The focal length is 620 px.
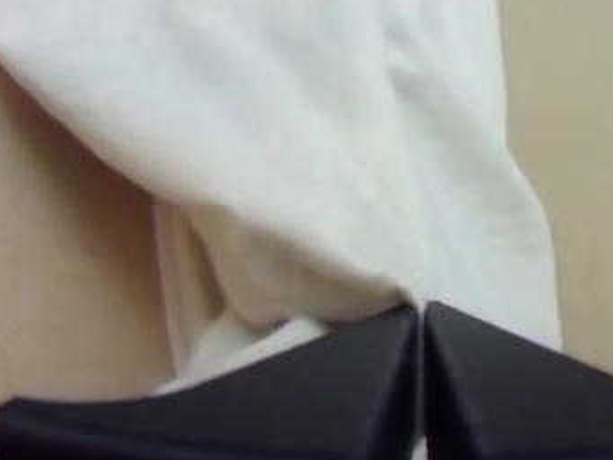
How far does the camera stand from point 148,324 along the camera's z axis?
0.159m

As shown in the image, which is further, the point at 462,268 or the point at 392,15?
the point at 392,15

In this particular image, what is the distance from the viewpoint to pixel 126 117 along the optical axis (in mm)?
146

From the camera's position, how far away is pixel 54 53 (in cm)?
15.5

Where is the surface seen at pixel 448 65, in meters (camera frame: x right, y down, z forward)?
(0.052, -0.060, 0.217)

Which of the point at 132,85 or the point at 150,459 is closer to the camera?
the point at 150,459

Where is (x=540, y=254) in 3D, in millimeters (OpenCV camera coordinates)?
(79, 9, 200)

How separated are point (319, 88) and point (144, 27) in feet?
0.173

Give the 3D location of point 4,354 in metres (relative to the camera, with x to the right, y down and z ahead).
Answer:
(-0.076, 0.032, 0.139)

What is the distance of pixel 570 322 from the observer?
0.716 ft

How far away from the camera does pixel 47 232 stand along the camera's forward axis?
15.7 centimetres

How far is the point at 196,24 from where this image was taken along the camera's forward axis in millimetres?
163

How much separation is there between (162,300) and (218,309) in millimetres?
17

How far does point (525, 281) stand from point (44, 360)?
14.8 centimetres

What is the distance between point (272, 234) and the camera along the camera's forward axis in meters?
0.135

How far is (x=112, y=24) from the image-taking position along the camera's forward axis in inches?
6.46

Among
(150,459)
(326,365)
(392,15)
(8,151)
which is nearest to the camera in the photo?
(150,459)

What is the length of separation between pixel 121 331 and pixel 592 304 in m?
0.177

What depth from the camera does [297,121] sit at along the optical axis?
0.156 meters

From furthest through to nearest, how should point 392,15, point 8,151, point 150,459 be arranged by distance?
point 392,15
point 8,151
point 150,459

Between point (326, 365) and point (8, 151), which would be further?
point (8, 151)

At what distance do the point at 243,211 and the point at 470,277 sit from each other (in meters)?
0.084

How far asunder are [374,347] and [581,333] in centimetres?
17.1
